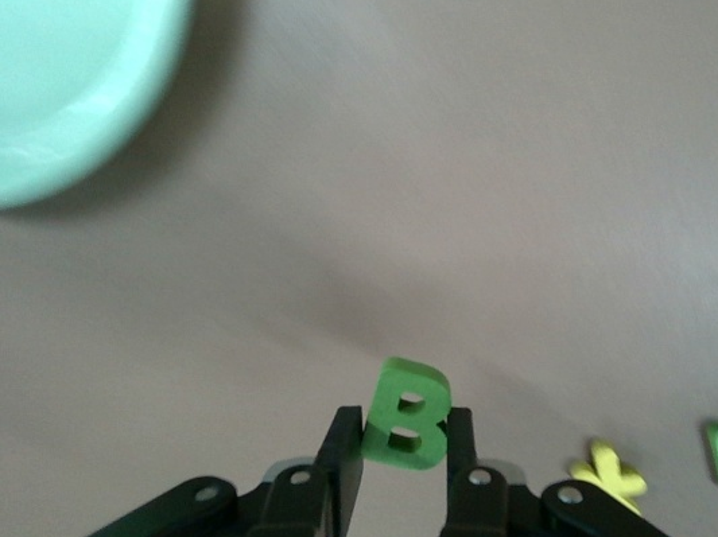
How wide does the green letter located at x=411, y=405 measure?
2.1 centimetres

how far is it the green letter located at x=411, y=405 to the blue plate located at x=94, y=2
19.4 centimetres

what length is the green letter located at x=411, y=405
3.2 centimetres

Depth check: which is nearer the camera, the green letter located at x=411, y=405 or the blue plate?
the green letter

